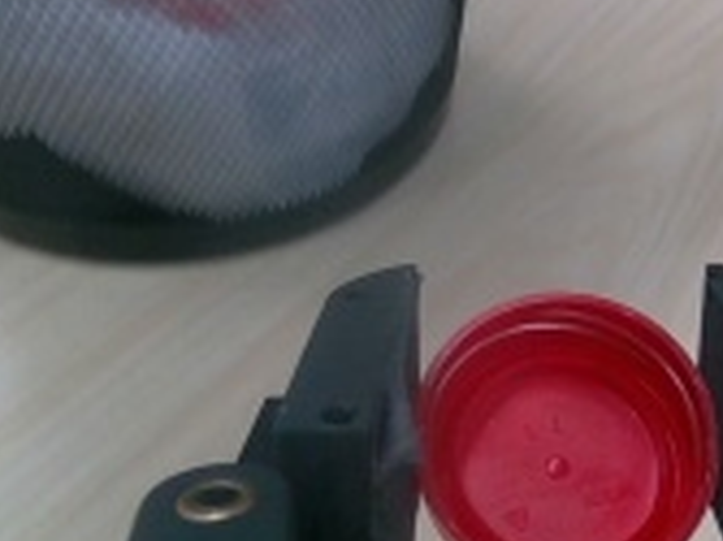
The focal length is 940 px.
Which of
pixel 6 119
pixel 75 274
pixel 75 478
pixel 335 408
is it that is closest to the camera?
pixel 335 408

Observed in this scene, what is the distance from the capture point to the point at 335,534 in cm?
7.4

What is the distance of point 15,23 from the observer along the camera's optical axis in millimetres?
230

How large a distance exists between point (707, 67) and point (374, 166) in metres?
0.16

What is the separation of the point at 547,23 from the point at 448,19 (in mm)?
106

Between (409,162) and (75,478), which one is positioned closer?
(75,478)

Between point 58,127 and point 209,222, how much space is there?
0.05 m

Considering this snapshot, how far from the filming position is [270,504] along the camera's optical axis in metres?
0.07

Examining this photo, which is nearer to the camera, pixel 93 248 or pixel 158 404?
pixel 158 404

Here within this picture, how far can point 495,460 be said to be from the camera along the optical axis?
0.301 feet

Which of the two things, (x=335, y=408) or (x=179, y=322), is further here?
(x=179, y=322)

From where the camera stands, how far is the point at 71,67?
23.8 cm

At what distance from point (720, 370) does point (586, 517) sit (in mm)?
21

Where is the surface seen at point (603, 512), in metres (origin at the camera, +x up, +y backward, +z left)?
(-0.023, -0.087, -0.023)

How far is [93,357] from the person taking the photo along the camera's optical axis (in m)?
0.26

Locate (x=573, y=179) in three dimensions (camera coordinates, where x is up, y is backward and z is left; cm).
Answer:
(3.0, -30.9, -7.1)

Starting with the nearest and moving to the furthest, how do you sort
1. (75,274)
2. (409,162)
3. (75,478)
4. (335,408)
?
(335,408)
(75,478)
(75,274)
(409,162)

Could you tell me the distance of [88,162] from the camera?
259mm

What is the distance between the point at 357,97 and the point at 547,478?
190mm

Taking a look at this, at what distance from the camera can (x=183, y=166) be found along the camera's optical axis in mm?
260

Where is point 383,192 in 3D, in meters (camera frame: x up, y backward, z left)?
(0.025, -0.301, -0.008)

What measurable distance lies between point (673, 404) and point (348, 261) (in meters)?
0.20

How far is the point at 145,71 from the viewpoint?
0.782 ft
